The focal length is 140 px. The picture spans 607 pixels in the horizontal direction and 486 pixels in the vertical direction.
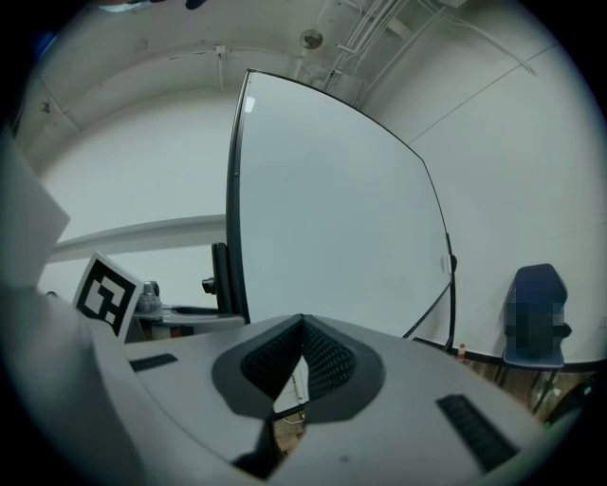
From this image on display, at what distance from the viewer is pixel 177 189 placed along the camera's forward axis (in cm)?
70.3

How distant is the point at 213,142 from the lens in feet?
2.75

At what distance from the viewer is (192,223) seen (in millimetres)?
776

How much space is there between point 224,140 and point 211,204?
55.7 centimetres

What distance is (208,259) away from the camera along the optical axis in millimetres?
793

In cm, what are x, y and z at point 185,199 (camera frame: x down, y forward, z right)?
(-26.2, 71.4, -73.0)

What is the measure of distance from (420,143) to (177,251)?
2170 millimetres

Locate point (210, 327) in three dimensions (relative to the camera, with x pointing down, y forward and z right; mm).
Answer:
(97, 131, -107)

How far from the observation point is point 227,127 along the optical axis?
0.89 m

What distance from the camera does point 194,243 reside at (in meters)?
0.78

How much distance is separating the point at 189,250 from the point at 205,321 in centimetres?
87.1

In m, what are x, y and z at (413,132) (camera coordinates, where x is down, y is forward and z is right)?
(-1.100, 1.008, 1.096)

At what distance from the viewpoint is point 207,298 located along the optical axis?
74.7 cm

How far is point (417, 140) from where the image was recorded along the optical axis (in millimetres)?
1003

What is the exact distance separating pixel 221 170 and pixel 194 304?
87.5cm

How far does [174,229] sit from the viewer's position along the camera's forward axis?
73.2cm

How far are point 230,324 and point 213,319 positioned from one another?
0.071 feet
